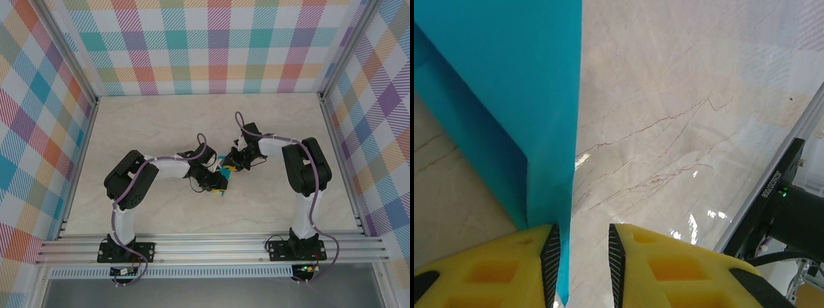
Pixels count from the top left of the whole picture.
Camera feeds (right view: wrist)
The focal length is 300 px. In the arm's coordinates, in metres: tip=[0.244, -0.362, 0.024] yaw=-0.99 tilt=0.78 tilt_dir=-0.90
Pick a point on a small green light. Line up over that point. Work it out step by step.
Small green light: at (785, 194)
Where the gripper would land: (569, 229)
Error right in the picture ≈ 0.295 m
Error up in the picture ≈ -0.128 m (as if seen from straight overhead; perspective puts the point's pixel above the landing spot)
Picture right, in the arm's axes = (cos(yaw), sin(yaw)) = (cos(-0.99), sin(-0.99)) = (0.549, -0.836)
Picture up, in the arm's axes = (-sin(yaw), cos(yaw)) = (0.836, 0.549)
Move = error right × picture right + error up × picture up = 0.295 × (0.549, -0.836) + (-0.128) × (0.836, 0.549) = (0.055, -0.317) m
Target = tip + move = (0.244, -0.362) + (0.055, -0.317) = (0.299, -0.679) m
Length of the move = √(0.055² + (-0.317)²) = 0.322 m
Already lined up (within 0.02 m)? 0.322 ≥ 0.02, so no
